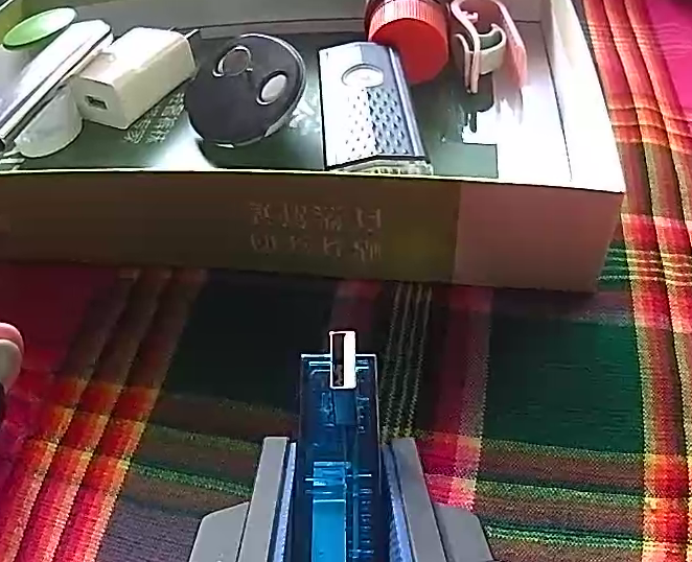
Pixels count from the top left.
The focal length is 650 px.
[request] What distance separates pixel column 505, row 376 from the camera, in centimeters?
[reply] The depth is 14.4 centimeters.
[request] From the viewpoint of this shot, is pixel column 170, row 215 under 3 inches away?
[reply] no
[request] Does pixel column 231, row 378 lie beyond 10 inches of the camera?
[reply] no
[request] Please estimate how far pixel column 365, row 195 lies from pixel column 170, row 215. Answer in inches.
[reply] Approximately 1.9 inches.
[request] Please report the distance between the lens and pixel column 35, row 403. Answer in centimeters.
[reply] It's 15.0 centimeters away.
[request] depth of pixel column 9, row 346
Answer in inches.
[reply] About 5.4 inches from the camera.
